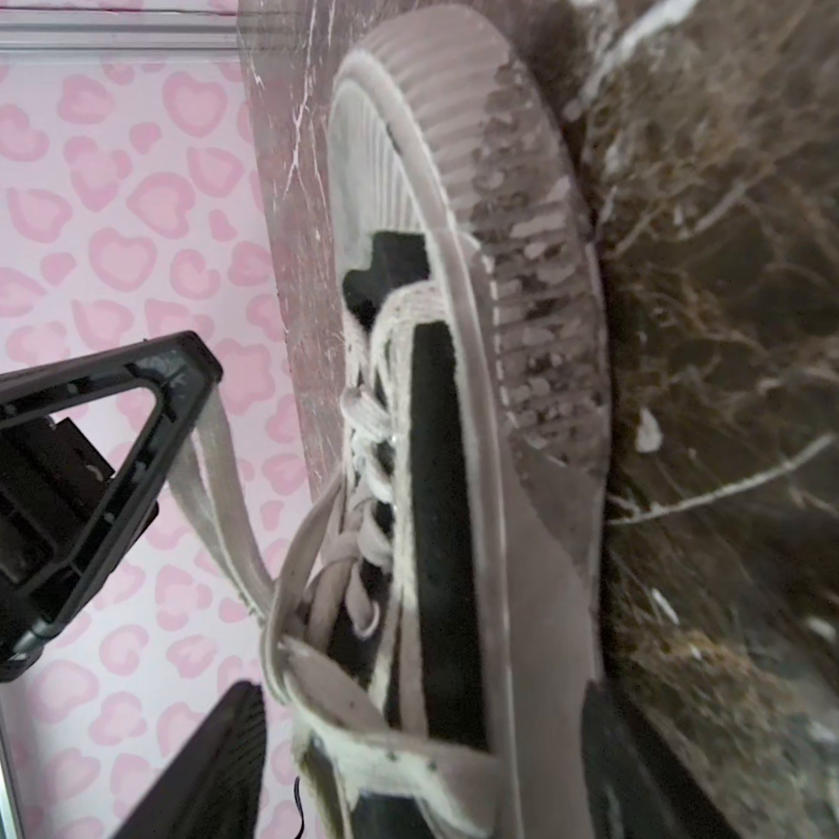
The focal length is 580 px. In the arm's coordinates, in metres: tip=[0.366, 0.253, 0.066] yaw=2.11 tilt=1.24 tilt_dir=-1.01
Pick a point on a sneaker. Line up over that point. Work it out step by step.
Sneaker: at (447, 491)
Going straight down, the gripper lands at: (683, 618)
Gap right in the picture ≈ -0.024 m
Gap up in the picture ≈ 0.020 m
Picture right, in the arm's axes = (cos(yaw), sin(yaw)) = (cos(2.11), sin(2.11)) = (-0.513, 0.858)
Picture up, in the arm's axes = (-sin(yaw), cos(yaw)) = (-0.858, -0.513)
Move = gap right × picture right + gap up × picture up = -0.024 × (-0.513, 0.858) + 0.020 × (-0.858, -0.513) = (-0.005, -0.031) m
Target = tip + move = (0.366, 0.253) + (-0.005, -0.031) = (0.361, 0.222) m
Distance to move = √((-0.005)² + (-0.031)²) = 0.031 m
Already lined up (within 0.02 m)? 0.031 ≥ 0.02, so no
